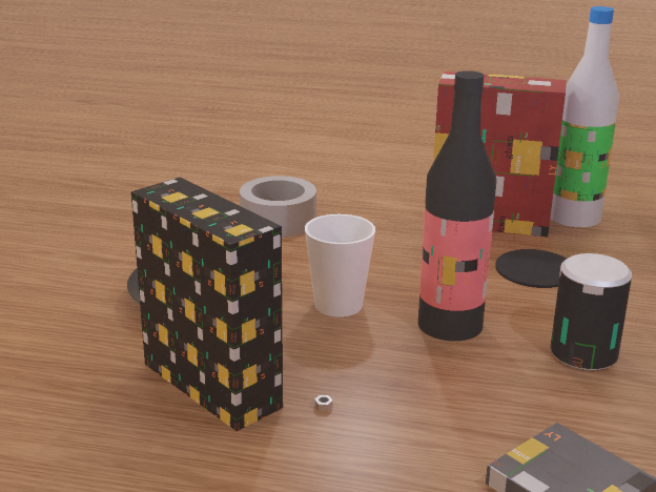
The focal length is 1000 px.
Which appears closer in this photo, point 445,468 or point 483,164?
point 445,468

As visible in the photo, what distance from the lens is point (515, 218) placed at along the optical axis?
139.3cm

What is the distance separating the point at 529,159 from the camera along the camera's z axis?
4.438 ft

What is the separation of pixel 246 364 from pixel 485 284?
1.040 feet

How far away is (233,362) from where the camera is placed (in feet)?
3.103

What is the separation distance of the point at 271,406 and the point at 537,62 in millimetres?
1426

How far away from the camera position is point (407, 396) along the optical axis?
1.040 m

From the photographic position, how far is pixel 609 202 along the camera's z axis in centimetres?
150.9

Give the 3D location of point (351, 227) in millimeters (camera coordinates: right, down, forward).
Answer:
(29, -22, 1205)

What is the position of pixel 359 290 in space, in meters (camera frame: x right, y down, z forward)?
(0.037, 0.053, 1.179)

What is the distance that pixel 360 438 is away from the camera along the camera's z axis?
0.974m

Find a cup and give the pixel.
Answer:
(339, 262)

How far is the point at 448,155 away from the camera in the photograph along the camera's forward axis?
106.6 cm

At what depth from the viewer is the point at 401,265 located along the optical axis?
131.2 centimetres

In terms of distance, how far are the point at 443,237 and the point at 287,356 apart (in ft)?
0.711

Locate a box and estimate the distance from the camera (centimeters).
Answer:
[570, 478], 88.9 centimeters

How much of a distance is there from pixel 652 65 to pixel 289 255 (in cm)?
121.7

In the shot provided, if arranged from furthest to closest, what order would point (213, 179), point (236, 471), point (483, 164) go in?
point (213, 179)
point (483, 164)
point (236, 471)
